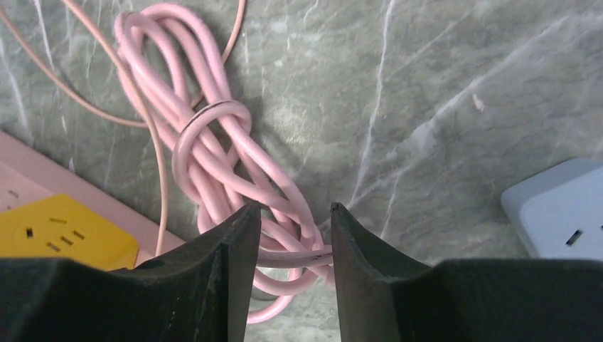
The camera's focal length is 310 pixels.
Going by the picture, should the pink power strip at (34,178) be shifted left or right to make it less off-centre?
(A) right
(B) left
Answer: (A)
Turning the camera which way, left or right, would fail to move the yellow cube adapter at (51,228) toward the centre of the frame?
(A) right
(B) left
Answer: (A)
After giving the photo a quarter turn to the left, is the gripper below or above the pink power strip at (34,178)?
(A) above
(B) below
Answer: (A)
